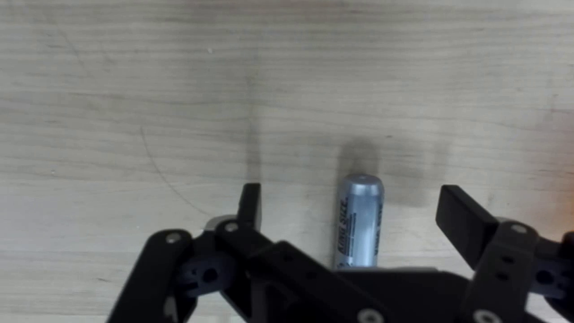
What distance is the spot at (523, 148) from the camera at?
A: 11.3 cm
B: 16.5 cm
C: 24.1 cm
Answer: B
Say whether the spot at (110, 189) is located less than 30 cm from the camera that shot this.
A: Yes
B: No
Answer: A
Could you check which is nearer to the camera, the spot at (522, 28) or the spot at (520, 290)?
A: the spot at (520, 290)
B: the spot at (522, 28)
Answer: A
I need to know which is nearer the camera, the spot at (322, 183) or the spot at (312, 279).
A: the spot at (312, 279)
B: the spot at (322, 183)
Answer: A
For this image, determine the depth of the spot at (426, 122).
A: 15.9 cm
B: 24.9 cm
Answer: A
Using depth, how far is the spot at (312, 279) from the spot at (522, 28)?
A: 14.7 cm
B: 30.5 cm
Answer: A
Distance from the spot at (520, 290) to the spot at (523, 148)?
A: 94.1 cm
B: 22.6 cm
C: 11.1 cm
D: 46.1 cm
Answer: C
